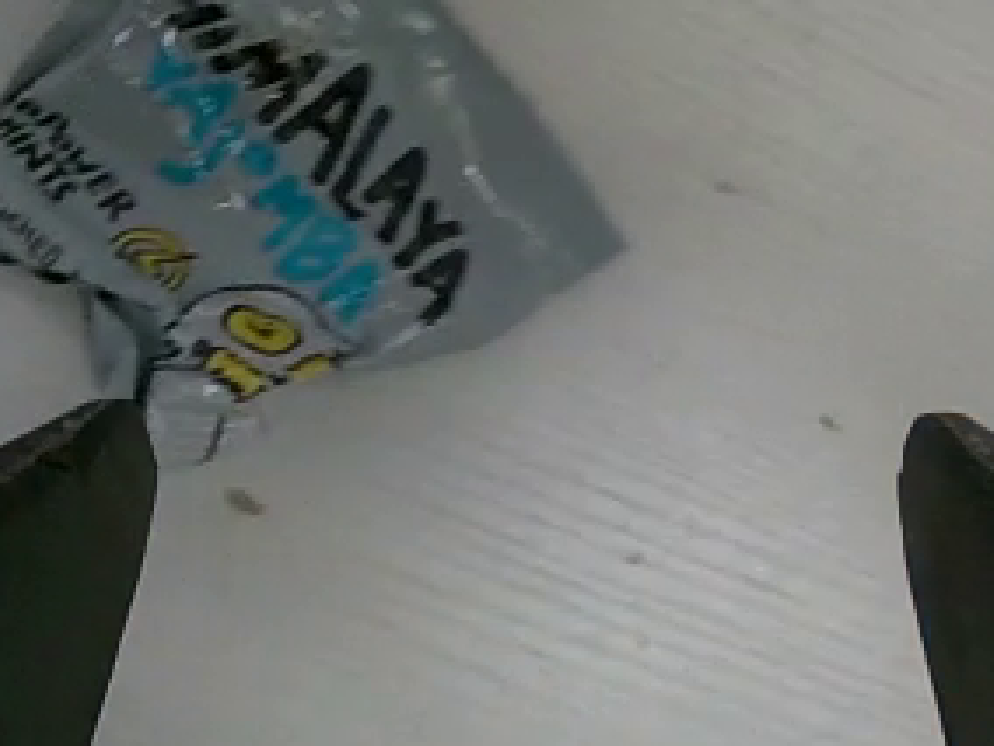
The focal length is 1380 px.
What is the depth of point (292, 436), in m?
0.244
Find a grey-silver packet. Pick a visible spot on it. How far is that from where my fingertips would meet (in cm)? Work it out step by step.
Where the fingertips would meet: at (519, 441), depth ~ 14.9 cm
Grey-silver packet: at (285, 148), depth ~ 22.6 cm
Ahead = object depth - fingertip depth = 22.6 - 14.9 = 7.7 cm
Right of the fingertips ~ -4.1 cm
Down from the fingertips ~ -3.9 cm
Straight-line distance = sqrt(ahead**2 + right**2 + down**2) = sqrt(7.7**2 + (-4.1)**2 + (-3.9)**2) = 9.6 cm
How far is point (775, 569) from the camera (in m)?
0.254
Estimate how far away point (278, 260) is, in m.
0.225
